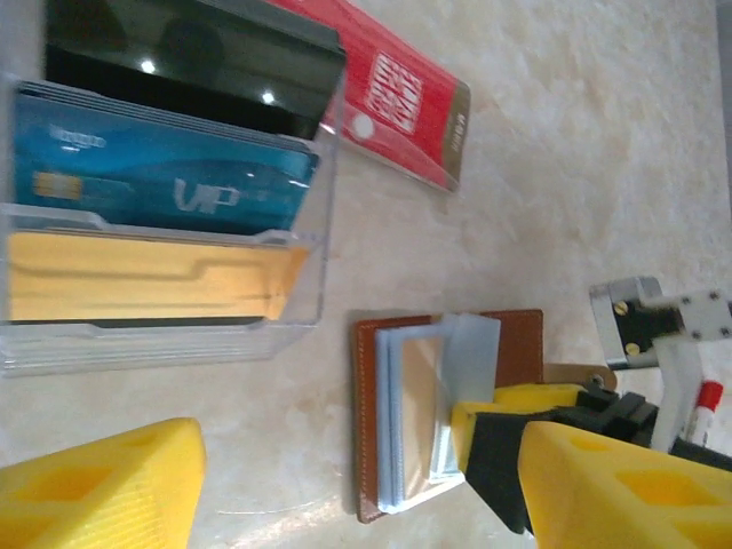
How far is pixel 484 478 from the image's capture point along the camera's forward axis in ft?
0.732

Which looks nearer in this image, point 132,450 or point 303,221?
point 132,450

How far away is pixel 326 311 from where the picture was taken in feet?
0.756

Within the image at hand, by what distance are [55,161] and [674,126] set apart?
0.587m

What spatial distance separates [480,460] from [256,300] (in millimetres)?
139

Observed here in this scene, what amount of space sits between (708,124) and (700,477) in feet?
2.158

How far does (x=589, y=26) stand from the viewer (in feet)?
1.303

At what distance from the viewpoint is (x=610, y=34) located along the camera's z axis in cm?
41.9

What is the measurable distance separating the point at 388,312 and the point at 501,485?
0.340ft

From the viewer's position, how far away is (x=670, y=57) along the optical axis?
0.497m

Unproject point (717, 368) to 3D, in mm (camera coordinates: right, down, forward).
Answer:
(430, 108, 532)

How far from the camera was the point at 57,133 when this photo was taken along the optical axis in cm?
12.2

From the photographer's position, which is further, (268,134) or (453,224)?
(453,224)

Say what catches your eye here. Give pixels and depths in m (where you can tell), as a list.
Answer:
- clear tray (172,337)
- red card (400,103): 0.254 m
- tan credit card (419,395): 0.248 m

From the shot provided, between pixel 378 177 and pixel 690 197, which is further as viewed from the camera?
pixel 690 197

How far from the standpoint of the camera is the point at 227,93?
5.85 inches

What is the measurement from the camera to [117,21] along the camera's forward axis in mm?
123

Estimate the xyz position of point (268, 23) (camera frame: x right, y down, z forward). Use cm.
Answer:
(-2.8, -7.9, 13.9)
